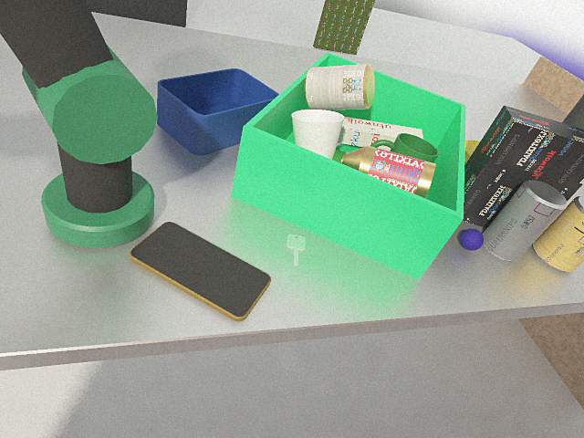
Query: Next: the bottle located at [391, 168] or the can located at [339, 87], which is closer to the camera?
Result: The bottle
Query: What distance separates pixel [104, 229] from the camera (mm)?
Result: 444 millimetres
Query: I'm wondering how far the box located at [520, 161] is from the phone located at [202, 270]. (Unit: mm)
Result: 501 millimetres
